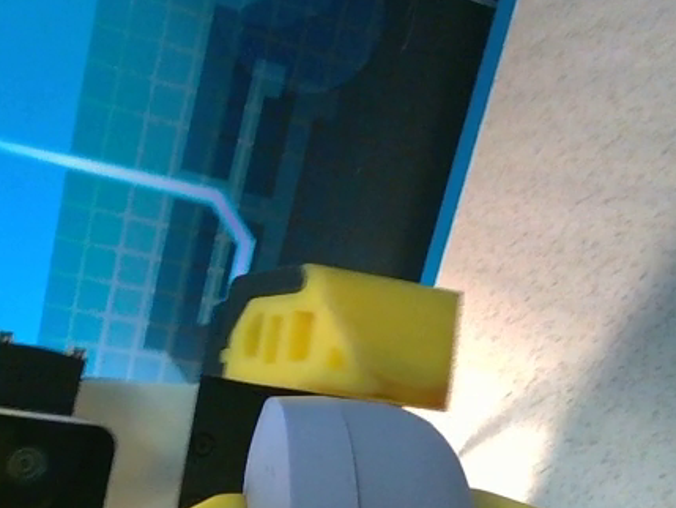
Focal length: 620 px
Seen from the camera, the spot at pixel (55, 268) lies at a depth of 26.2 inches.
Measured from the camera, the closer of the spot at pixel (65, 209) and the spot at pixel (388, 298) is the spot at pixel (388, 298).
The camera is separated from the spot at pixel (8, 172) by 25.3 inches.
